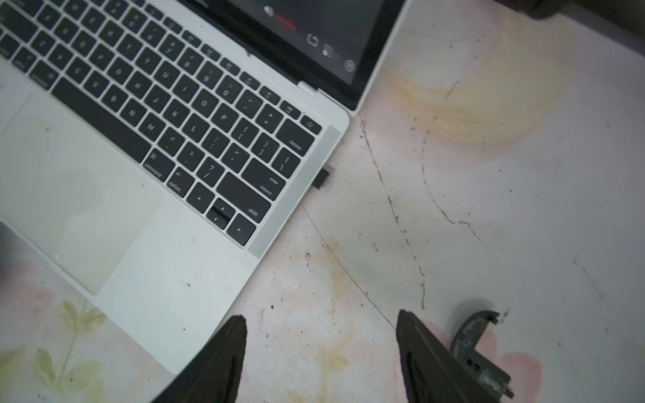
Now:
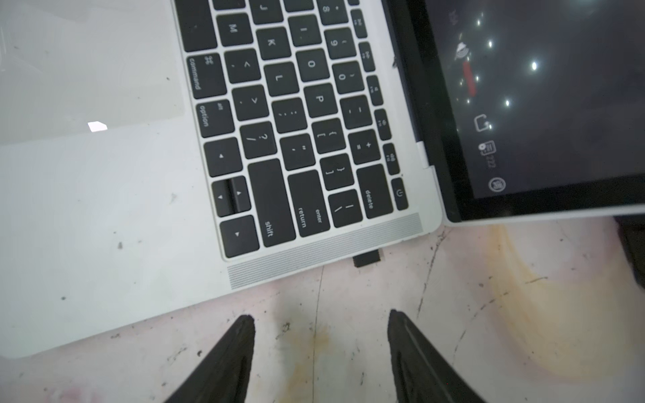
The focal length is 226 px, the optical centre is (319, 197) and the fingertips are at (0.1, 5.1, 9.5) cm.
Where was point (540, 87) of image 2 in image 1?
out of view
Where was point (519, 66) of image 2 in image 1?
out of view
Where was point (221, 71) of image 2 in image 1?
[163, 155]
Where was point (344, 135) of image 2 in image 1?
[253, 123]
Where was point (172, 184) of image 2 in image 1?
[187, 234]
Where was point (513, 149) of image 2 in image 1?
[338, 37]
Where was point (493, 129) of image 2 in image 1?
[319, 37]
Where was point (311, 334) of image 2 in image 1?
[325, 248]
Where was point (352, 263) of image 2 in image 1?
[316, 189]
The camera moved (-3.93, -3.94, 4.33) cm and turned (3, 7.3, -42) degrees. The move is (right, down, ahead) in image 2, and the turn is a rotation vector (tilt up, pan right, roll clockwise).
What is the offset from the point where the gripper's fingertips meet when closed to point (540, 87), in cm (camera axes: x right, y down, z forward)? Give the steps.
Match in image 1: out of view, so can't triangulate
Depth by eye ≈ 9.3 cm
Right of the camera ≈ 9.2 cm
Down from the camera ≈ -4.2 cm
From the fingertips = (right, down, depth) - fingertips = (9.2, -4.2, 9.3) - (0.1, 5.1, 9.5) = (9.1, -9.3, -0.2) cm
Between the fingers? no
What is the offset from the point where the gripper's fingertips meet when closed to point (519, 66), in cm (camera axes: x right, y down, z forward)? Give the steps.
Match in image 1: out of view, so can't triangulate
Depth by eye ≈ 9.8 cm
Right of the camera ≈ 8.7 cm
Down from the camera ≈ -5.3 cm
From the fingertips = (right, down, depth) - fingertips = (8.7, -5.3, 9.8) - (0.1, 5.1, 9.5) = (8.6, -10.4, 0.3) cm
Between the fingers? no
